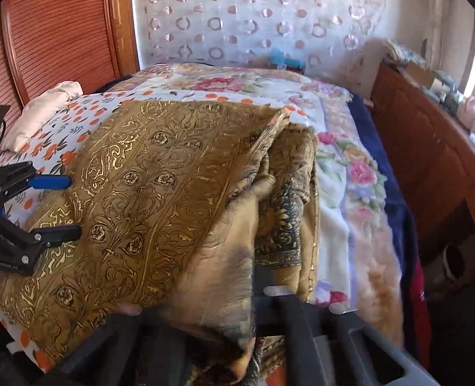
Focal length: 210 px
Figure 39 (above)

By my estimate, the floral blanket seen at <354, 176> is 23.6 in from the camera.
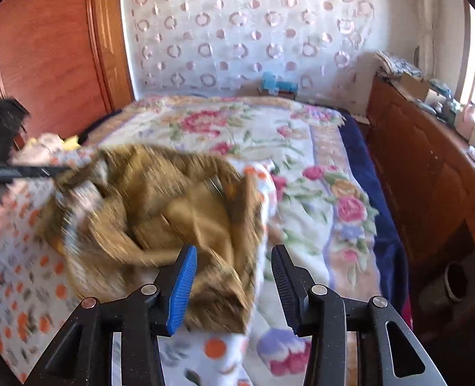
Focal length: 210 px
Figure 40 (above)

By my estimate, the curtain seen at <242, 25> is 54.5 in from the camera.
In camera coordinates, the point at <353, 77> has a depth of 56.5 in.
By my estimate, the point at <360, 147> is 34.3 in from the camera.
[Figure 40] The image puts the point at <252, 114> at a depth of 41.8 in.
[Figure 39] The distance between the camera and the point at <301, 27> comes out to 52.9 in.
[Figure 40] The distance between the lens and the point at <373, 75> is 54.2 in.
